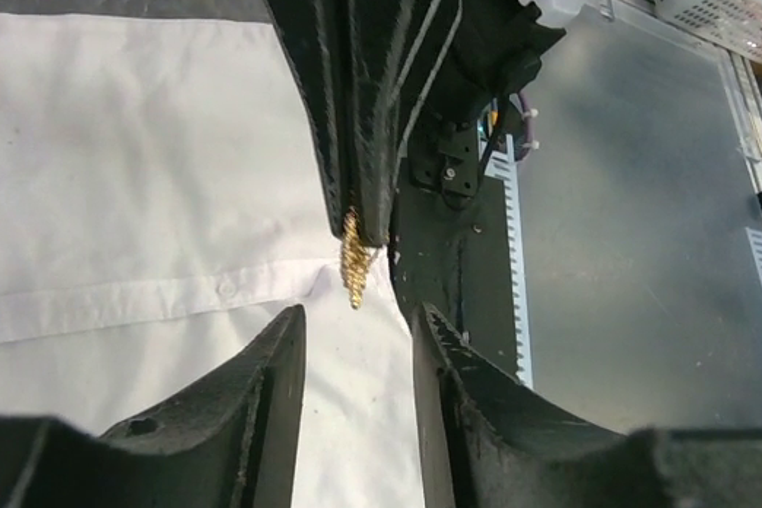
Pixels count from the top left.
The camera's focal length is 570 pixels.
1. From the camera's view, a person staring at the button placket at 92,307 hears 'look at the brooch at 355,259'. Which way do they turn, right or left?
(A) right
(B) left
(A)
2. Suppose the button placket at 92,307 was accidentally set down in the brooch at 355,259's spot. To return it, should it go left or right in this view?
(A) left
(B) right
(A)
